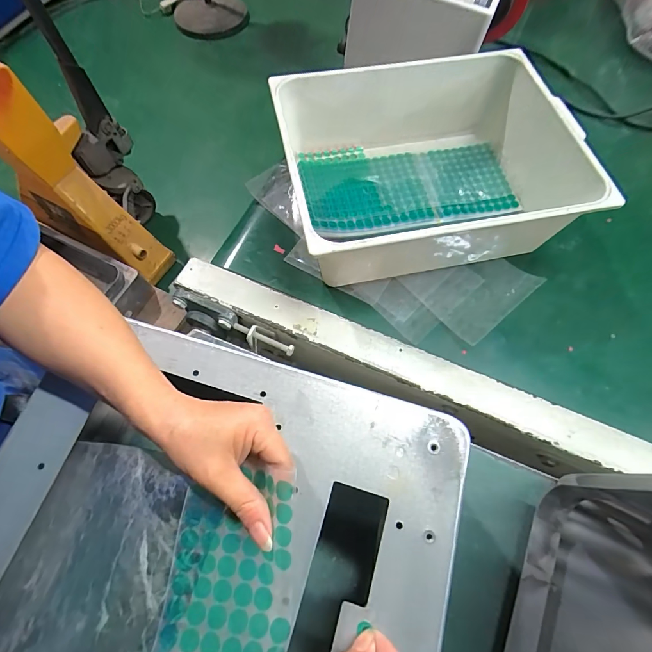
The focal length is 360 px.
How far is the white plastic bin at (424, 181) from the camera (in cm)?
48.1
